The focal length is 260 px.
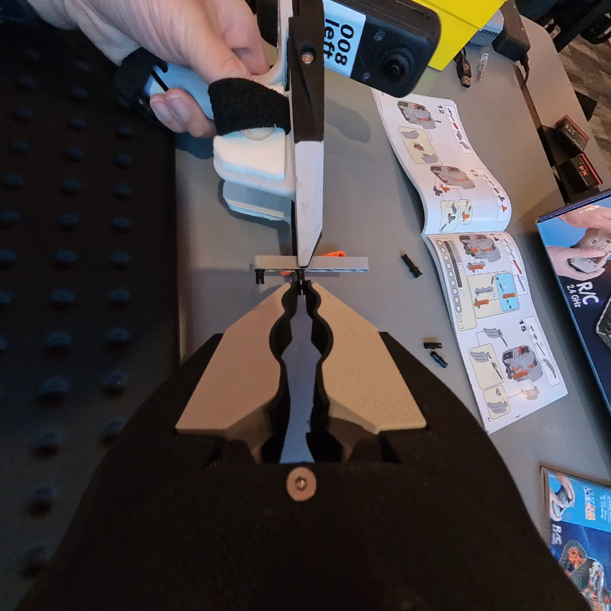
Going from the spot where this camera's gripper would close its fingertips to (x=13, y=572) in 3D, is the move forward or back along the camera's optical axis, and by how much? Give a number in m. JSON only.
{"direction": "back", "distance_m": 0.054}

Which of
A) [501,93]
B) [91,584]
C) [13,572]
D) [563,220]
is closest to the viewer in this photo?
[91,584]

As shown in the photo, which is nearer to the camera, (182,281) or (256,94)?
(256,94)

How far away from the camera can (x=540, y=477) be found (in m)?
0.225

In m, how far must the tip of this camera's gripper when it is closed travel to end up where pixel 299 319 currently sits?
0.043

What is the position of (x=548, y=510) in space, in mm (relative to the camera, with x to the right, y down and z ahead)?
(203, 171, 214)

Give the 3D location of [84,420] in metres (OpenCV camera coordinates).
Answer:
(-0.102, 0.053, 0.118)

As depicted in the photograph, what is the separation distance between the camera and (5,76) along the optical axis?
14.2 cm

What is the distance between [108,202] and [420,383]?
0.591ft

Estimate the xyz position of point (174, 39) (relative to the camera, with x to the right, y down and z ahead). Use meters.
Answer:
(-0.062, -0.126, 0.122)

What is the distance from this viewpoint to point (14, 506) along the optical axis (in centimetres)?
10.4

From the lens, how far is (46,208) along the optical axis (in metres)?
0.133

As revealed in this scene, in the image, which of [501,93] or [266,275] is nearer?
[266,275]

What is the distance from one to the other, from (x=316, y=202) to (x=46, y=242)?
0.459 feet

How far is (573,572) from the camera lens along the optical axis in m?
0.208

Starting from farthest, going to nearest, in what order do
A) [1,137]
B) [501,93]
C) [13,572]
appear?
[501,93]
[1,137]
[13,572]

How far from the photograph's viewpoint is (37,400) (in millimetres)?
114

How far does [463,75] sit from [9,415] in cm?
54.3

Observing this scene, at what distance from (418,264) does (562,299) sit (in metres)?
0.209

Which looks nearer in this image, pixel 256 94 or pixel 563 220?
pixel 256 94

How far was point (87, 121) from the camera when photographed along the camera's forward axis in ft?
0.498

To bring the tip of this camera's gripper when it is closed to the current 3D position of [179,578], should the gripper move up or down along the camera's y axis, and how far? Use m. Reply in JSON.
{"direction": "down", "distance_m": 0.055}

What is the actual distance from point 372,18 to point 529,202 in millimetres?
307

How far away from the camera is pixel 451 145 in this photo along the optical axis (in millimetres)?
300

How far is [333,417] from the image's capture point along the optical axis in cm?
7.0

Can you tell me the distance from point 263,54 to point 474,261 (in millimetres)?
242

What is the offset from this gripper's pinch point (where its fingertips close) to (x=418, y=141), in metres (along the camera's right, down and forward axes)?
(0.126, -0.168, 0.129)
